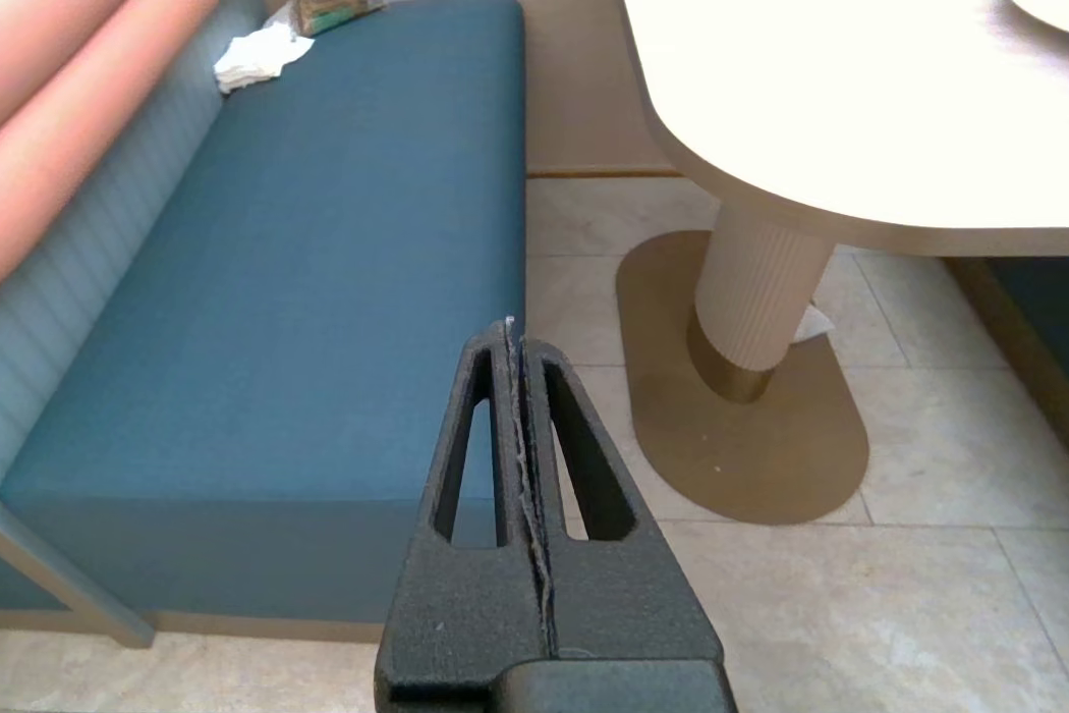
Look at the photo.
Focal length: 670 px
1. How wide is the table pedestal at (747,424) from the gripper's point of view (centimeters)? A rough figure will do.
Approx. 39 cm
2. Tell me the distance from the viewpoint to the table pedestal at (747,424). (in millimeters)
Approx. 1121 mm
